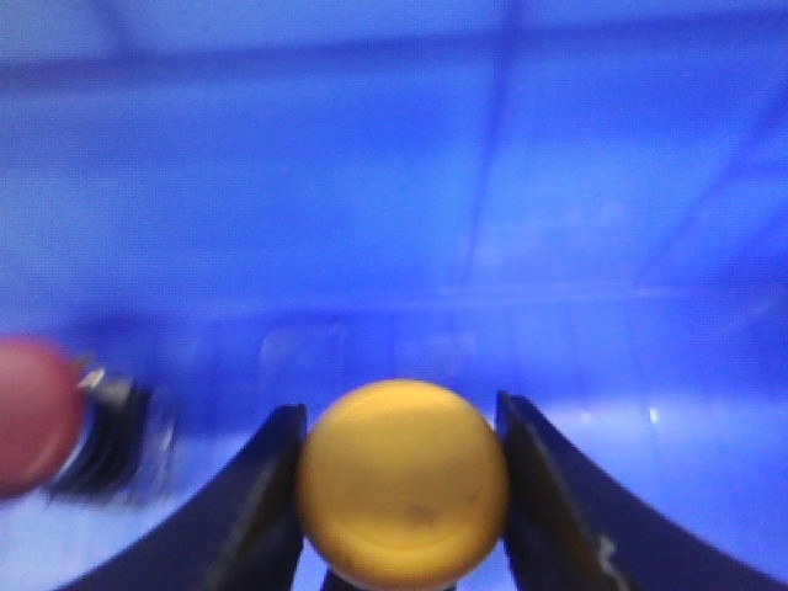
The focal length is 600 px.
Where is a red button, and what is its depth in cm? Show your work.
Position in the image: (42, 405)
Endpoints: (41, 341), (41, 483)
Size in pixels = 483 − 341 = 142 px
Actual size ≈ 3.3 cm
Distance = focal length × actual size ÷ size in pixels = 600 × 3.3 ÷ 142 = 13.9 cm
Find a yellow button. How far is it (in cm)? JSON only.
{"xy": [403, 483], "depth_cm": 10.8}
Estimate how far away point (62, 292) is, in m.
0.214
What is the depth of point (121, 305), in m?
0.228
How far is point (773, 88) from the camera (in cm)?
14.0
